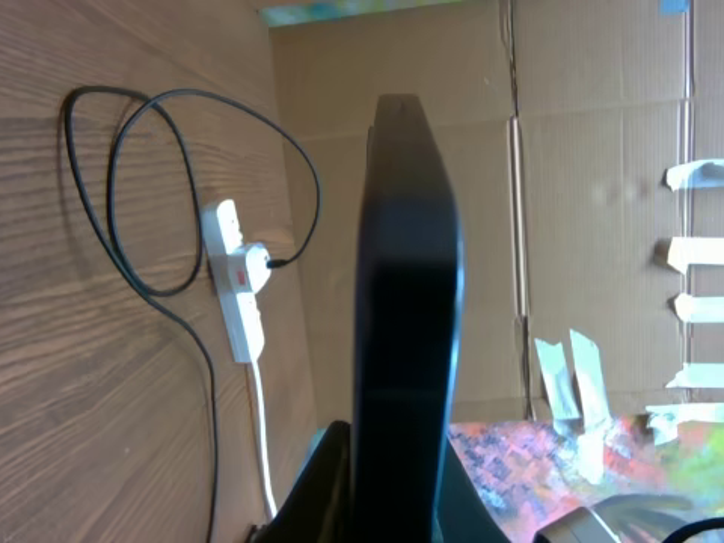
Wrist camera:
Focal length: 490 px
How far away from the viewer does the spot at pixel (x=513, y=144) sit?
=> It's 90 centimeters away.
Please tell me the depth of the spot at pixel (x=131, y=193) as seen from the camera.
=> That's 43 centimeters.
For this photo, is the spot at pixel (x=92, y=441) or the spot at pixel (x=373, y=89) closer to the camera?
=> the spot at pixel (x=92, y=441)
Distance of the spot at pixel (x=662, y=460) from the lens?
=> Estimated at 98 centimeters.
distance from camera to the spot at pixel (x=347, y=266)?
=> The depth is 97 centimeters.
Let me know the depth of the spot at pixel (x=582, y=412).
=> It's 98 centimeters away.
